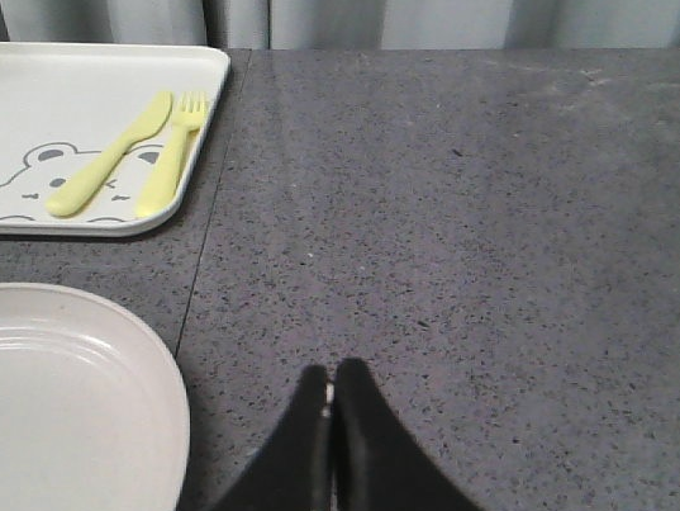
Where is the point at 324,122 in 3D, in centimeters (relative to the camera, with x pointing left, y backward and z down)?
(1.2, -48.9, -10.5)

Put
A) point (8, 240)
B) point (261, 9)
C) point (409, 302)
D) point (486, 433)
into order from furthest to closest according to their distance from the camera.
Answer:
point (261, 9), point (8, 240), point (409, 302), point (486, 433)

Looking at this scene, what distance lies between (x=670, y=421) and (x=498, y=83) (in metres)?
0.349

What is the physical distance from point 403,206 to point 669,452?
0.202 meters

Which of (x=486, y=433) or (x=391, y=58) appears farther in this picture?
(x=391, y=58)

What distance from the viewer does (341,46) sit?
2.029 feet

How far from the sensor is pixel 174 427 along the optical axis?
0.253 metres

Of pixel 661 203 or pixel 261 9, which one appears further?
pixel 261 9

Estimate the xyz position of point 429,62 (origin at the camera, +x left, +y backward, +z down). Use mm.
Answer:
(-84, -580, -179)

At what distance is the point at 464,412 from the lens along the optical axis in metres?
0.283

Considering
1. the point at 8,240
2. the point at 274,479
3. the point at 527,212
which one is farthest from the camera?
the point at 527,212

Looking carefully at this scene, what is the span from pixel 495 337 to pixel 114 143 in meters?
0.295

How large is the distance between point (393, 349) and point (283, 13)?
394 mm

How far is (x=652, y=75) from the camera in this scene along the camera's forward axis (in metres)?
0.562

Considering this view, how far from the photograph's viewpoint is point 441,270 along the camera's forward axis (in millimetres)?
356

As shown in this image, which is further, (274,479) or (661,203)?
(661,203)

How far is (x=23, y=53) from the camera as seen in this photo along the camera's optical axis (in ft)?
1.836

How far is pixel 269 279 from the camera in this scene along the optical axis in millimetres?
348

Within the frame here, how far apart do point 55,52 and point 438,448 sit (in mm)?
494

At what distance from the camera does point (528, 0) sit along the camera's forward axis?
1.942ft

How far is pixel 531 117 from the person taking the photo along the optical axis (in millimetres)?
500

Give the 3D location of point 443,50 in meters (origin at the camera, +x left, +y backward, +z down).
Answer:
(-0.100, -0.601, -0.198)

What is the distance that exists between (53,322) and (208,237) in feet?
0.337
